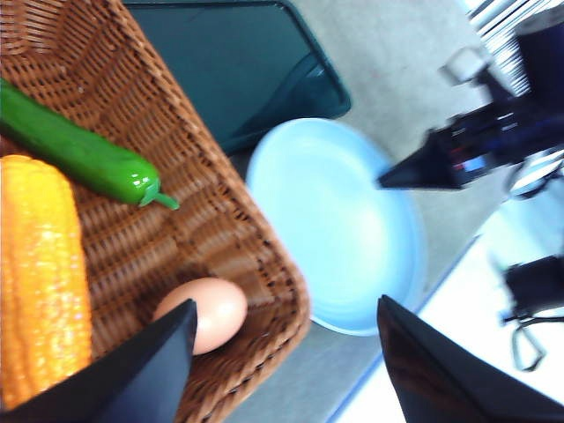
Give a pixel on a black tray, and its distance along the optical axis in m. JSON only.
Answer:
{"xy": [237, 62], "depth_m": 0.399}

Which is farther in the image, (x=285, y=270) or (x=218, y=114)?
(x=218, y=114)

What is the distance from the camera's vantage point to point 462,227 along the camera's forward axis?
0.52 m

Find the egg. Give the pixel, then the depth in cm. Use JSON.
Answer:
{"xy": [212, 309], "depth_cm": 23.7}

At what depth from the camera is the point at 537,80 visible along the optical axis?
322 millimetres

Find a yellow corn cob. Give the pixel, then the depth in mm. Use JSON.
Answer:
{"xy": [44, 273], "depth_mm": 191}

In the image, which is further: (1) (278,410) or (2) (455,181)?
(2) (455,181)

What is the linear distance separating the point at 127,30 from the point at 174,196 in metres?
0.11

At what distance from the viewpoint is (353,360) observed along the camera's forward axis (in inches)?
13.55

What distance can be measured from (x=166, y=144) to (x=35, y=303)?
0.13m

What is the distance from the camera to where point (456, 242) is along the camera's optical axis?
1.647 ft

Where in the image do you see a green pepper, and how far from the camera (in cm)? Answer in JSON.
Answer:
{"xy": [87, 158], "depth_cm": 24.2}

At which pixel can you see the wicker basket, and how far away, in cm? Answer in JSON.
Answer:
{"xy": [221, 212], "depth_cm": 27.0}

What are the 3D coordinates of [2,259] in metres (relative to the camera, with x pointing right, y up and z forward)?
(-0.135, -0.023, 0.186)

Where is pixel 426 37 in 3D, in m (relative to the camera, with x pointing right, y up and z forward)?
(0.230, 0.301, 0.697)

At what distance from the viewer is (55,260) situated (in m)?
0.20

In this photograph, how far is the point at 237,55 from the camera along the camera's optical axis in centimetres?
40.2

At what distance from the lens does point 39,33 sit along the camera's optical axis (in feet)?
0.90

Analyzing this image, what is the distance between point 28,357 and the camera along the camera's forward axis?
0.585ft

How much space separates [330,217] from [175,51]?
0.21m

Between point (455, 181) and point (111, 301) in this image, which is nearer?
point (111, 301)

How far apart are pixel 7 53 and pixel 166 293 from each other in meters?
0.19
